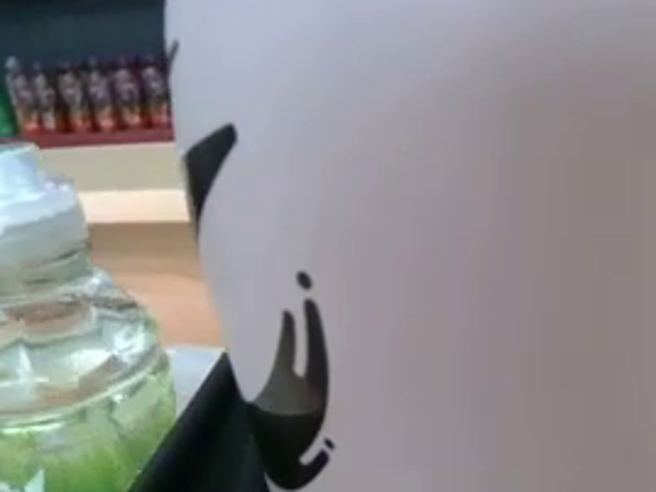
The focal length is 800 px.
[request] Which is more close to camera, the spot at pixel x=620, y=243 or the spot at pixel x=11, y=72?
[reply] The spot at pixel x=620, y=243.
[request] the spot at pixel x=121, y=57 vs the spot at pixel x=356, y=356, which is further away
[reply] The spot at pixel x=121, y=57.
[request] camera to the spot at pixel x=64, y=201 distance pls
[reply] 26.7 centimetres.
[request] i need the depth for the spot at pixel x=199, y=101
[reply] 6.8 centimetres.
